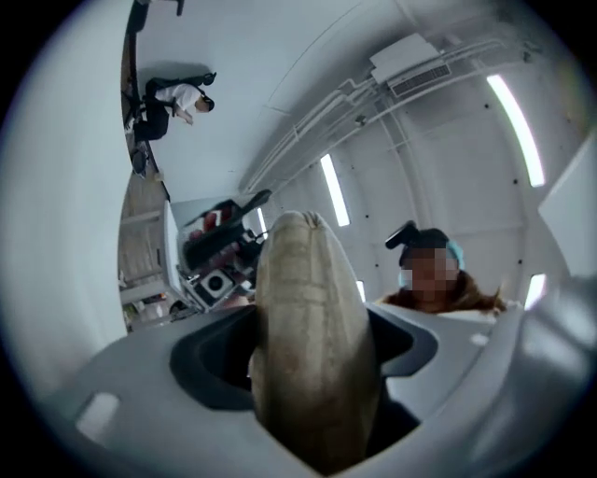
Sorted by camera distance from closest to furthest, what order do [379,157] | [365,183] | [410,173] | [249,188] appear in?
[410,173] → [379,157] → [365,183] → [249,188]

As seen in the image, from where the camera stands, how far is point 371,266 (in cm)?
263.9

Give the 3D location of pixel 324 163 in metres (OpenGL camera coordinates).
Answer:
(0.308, 1.132, -2.032)

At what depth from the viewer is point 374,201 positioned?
2323mm

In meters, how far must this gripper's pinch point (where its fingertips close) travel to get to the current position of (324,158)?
2.303

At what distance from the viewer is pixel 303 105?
201.1 centimetres

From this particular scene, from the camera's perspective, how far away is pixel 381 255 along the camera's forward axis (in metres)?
2.418

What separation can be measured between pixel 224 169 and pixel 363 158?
3.336 metres

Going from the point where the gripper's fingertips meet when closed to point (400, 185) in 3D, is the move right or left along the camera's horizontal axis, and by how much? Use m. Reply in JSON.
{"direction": "right", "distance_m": 1.514}

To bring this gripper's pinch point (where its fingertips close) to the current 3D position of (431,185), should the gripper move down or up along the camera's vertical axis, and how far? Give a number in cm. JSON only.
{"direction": "up", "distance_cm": 75.9}

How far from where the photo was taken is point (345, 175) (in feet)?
8.617

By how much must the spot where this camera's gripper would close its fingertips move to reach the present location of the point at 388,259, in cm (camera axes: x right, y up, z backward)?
(153.2, -36.5, -221.9)

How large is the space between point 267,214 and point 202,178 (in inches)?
92.84

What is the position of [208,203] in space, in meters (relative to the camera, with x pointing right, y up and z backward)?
(-3.170, 1.101, -4.045)

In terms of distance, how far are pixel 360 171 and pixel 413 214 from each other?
121.9 centimetres

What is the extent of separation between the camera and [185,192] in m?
3.321

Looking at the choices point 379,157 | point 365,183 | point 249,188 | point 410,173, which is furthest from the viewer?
point 249,188

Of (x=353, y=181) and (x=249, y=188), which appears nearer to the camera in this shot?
(x=353, y=181)

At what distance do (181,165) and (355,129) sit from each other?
3.473 m

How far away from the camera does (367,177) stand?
7.536 feet

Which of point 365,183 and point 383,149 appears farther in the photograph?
point 365,183

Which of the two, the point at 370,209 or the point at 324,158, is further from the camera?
the point at 370,209

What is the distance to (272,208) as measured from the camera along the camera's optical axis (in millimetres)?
4593

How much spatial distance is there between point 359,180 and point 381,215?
0.759 metres

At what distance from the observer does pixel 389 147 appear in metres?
1.836

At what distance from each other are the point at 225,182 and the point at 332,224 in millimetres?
3462

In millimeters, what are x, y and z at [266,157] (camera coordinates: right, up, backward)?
(-931, 1935, -3101)
